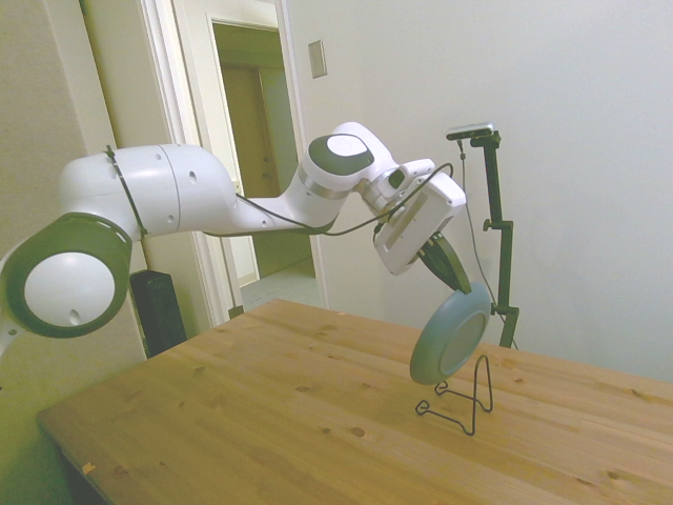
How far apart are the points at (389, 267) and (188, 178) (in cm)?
37.0
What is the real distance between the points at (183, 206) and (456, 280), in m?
0.392
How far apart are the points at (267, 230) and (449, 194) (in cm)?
28.6
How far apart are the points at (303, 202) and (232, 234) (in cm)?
12.2
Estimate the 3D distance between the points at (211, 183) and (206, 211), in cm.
3.7
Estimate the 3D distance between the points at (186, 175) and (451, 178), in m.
0.362
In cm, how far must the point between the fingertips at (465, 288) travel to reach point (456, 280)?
2.0
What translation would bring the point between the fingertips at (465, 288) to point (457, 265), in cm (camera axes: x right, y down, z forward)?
-1.0, -3.5, 0.3
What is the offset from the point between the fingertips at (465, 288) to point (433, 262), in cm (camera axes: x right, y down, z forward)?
-4.2, -3.9, 2.1
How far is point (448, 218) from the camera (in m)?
0.621
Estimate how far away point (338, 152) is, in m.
0.614
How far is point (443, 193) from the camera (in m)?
0.576
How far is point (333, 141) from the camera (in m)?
0.625
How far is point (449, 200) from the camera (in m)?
0.574
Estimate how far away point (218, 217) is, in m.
0.542
